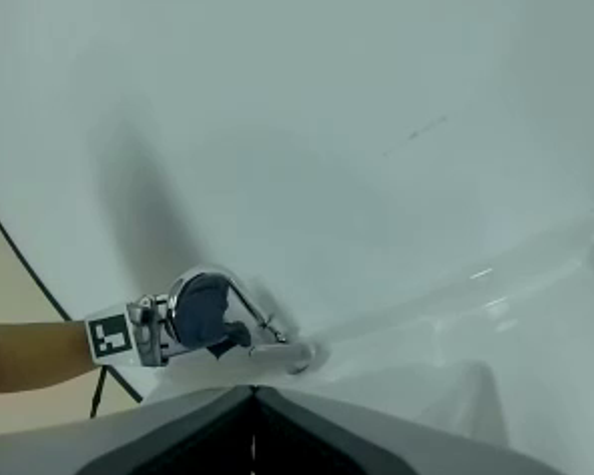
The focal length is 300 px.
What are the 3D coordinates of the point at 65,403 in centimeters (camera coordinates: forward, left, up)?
(76.9, 76.9, -57.2)

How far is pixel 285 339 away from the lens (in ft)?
1.962

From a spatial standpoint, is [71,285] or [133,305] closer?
[133,305]

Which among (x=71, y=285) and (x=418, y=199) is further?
(x=71, y=285)

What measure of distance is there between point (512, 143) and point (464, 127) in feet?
0.225

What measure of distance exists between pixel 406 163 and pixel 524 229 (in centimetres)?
19.6

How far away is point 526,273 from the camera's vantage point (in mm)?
389

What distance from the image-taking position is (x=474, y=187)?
0.390 metres

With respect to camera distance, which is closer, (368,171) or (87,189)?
(368,171)

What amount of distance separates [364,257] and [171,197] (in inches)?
14.91

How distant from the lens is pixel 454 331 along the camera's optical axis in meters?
0.412

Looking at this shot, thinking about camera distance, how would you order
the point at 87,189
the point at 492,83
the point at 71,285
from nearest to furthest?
the point at 492,83
the point at 87,189
the point at 71,285

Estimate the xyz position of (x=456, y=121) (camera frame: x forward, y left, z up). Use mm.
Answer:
(367, -213, 152)

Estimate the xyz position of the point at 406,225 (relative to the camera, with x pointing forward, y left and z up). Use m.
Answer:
(0.442, -0.163, 0.018)

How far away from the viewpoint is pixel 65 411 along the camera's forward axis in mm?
755

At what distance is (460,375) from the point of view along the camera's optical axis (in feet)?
1.198

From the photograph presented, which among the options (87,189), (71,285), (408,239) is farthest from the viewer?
(71,285)

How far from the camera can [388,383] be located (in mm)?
423

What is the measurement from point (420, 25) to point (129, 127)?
533mm

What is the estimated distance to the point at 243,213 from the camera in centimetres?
52.1

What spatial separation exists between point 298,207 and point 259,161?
0.317ft

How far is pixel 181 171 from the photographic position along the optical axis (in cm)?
52.8

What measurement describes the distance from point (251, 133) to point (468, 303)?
16.66 inches
